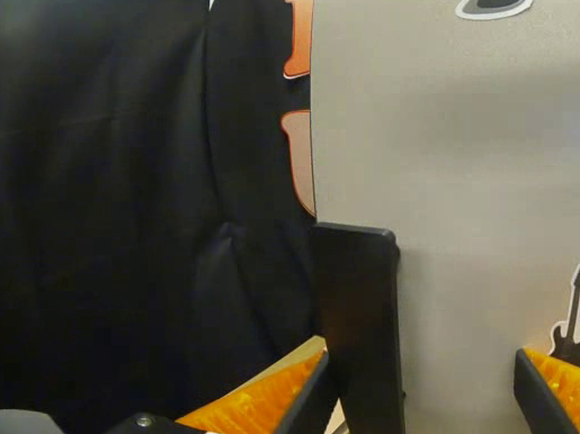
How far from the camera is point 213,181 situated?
1.023 m

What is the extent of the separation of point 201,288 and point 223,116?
53.2cm

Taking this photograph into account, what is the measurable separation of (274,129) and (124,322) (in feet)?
2.263

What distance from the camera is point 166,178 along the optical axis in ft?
3.120

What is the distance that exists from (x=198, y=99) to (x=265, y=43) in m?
0.261

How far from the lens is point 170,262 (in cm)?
96.5

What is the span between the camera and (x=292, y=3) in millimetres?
786

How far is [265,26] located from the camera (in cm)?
85.5

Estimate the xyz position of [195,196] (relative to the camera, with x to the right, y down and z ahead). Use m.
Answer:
(-0.265, -0.061, 0.997)

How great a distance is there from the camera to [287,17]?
0.807 metres

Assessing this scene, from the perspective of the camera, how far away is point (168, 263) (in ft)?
3.154

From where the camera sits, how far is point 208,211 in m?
1.016

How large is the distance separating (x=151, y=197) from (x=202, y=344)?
48.1 cm

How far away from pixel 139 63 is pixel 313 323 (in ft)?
3.060

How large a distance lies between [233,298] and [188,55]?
0.795 m

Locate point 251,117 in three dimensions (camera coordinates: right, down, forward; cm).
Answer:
(-11.2, -28.5, 92.1)

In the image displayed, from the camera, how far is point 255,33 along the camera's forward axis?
0.877 m

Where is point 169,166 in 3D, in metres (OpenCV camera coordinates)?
(-0.334, -0.145, 0.954)
